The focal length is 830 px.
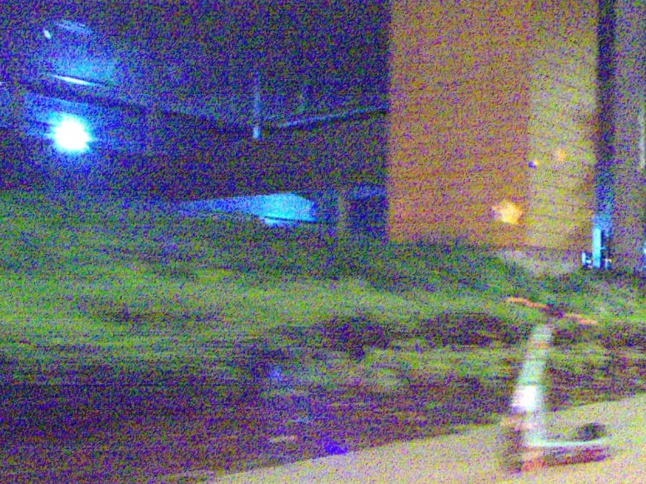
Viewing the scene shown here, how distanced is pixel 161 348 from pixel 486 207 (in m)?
12.3

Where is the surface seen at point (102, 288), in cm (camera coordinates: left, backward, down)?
(202, -738, 41)

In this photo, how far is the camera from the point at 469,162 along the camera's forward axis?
17.7m

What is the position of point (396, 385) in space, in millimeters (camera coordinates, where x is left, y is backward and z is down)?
(-705, -8400, 1373)

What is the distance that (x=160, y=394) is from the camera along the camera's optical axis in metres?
6.48

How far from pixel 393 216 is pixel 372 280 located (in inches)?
246

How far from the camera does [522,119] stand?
17.0 m

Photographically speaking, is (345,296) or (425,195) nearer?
(345,296)

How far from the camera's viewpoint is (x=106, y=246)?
10013mm

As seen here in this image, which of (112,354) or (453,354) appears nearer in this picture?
(112,354)

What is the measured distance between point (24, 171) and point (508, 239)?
1186 inches

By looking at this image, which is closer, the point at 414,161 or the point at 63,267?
the point at 63,267

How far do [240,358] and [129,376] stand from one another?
139 centimetres

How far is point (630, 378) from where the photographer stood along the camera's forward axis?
37.6 feet

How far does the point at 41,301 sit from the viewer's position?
6.45 metres

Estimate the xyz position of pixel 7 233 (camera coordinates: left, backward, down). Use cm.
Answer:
(336, -842, -9)

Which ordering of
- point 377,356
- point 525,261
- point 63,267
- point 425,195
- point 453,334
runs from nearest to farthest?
point 63,267 → point 377,356 → point 453,334 → point 525,261 → point 425,195

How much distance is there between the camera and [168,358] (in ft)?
20.7

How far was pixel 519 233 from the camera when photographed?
16.9 meters

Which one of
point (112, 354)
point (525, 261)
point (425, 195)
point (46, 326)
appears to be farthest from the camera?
point (425, 195)

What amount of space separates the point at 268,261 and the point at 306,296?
2.23 metres

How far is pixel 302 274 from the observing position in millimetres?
11705

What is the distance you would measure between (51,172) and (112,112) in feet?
64.0
